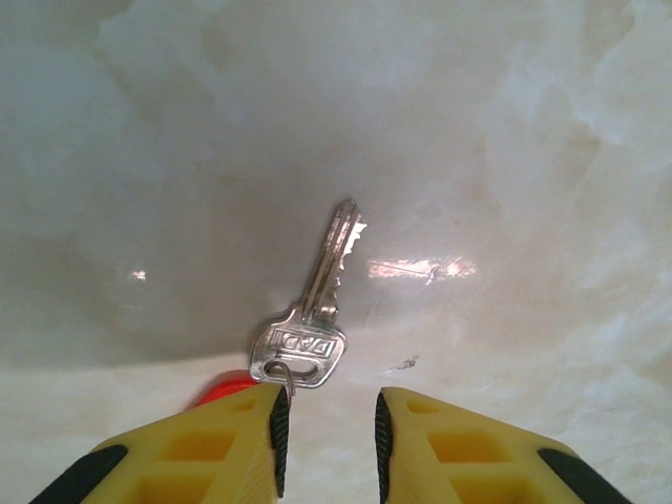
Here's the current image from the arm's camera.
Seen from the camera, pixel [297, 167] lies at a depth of 88 mm.
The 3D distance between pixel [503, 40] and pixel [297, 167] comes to 50 mm.
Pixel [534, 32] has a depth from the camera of 86 mm.
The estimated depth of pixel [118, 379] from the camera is 101 mm.
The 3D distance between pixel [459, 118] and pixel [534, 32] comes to 23 mm.
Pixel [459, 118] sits 90 mm from the camera.
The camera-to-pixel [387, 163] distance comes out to 91 mm.
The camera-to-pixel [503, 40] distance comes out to 85 mm.
